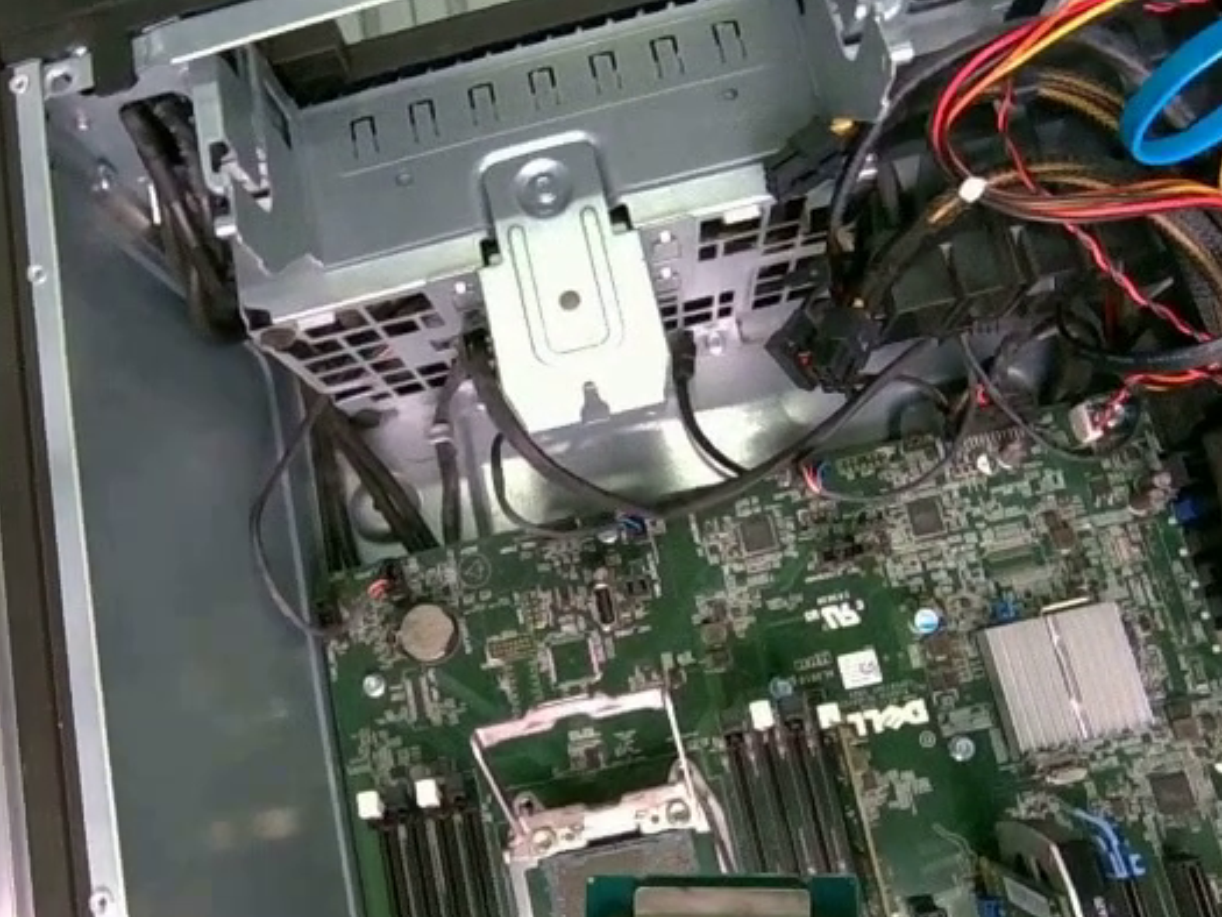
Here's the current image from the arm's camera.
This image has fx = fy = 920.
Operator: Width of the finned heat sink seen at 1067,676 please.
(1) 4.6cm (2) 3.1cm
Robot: (1) 4.6cm
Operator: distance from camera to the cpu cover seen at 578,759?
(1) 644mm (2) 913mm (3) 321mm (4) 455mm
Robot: (3) 321mm
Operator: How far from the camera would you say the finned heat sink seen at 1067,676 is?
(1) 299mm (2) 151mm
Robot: (1) 299mm
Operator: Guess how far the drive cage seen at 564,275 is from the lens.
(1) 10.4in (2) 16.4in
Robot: (1) 10.4in
